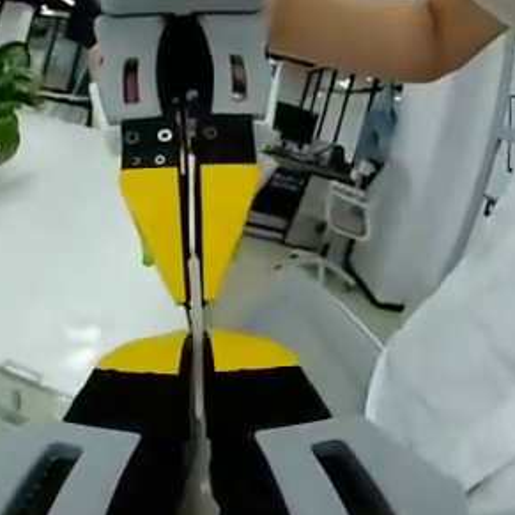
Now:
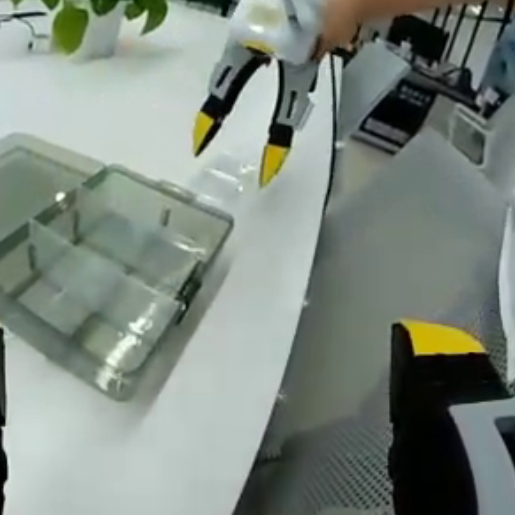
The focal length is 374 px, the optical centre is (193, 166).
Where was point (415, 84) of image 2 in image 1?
[287, 169]
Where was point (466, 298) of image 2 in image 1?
hidden
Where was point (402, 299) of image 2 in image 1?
hidden
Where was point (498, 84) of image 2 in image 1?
[371, 155]
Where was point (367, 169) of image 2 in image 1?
[247, 260]
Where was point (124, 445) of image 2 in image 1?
out of view
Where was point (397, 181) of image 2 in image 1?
[259, 325]
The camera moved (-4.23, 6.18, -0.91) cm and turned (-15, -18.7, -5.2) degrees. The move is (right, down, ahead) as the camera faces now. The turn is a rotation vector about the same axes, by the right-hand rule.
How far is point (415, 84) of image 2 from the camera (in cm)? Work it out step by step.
Same point in image 1: (287, 169)
Lens distortion: too large to triangulate
Depth ≈ 268.0 cm
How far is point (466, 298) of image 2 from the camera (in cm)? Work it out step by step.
Same point in image 1: hidden, so can't triangulate
Depth ≈ 17.5 cm
